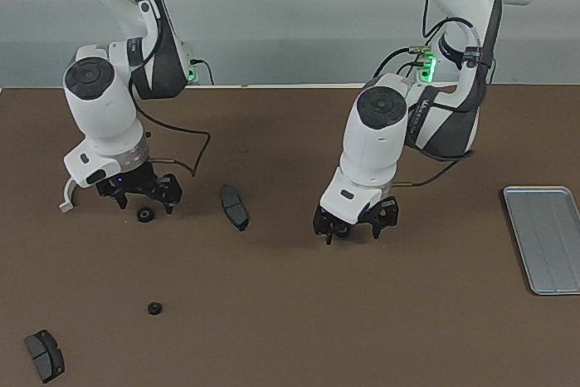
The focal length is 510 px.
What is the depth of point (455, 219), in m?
1.032
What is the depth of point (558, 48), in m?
1.999
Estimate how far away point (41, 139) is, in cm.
113.5
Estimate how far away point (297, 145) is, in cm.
114.0
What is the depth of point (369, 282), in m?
0.945
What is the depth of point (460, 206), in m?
1.050
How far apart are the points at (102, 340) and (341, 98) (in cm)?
73.2
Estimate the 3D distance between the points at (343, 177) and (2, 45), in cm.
166.7
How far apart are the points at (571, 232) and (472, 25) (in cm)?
50.9
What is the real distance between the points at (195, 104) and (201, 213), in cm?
31.2
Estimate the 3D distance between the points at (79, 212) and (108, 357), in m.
0.315
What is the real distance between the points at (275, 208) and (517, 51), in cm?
142.0
